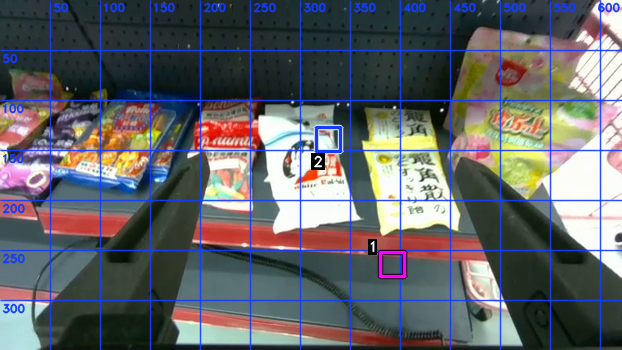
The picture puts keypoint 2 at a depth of 53.8 cm.
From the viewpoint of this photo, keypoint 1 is 87.2 cm away.
